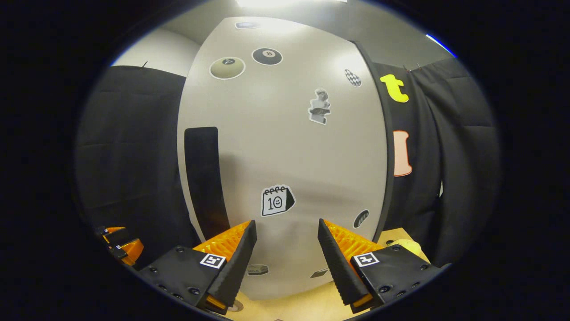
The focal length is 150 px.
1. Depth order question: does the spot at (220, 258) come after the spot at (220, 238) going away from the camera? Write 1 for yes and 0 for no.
0
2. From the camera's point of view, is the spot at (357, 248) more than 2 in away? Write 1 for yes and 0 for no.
1
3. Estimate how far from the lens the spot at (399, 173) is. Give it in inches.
Maybe 25.9 in.
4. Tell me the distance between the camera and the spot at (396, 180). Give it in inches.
It's roughly 26.3 in from the lens.
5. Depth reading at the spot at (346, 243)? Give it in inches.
Its depth is about 3.4 in.
